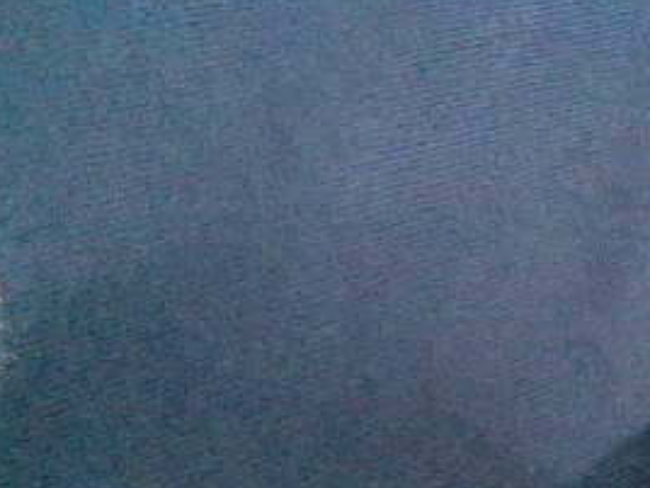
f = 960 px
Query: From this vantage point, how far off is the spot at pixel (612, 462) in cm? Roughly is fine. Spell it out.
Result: Ten centimetres
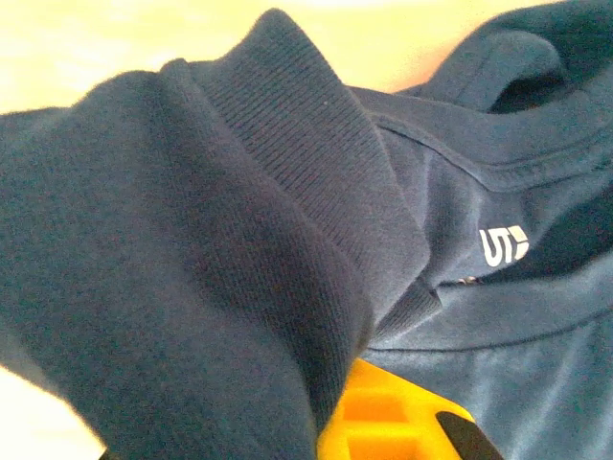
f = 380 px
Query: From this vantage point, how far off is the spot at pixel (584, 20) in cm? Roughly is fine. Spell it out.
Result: Fifteen centimetres
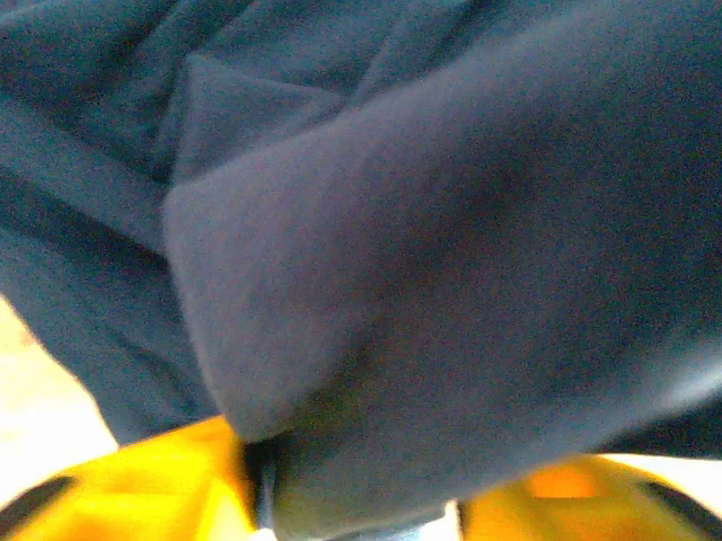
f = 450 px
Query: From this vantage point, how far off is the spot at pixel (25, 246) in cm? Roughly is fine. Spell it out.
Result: Fourteen centimetres
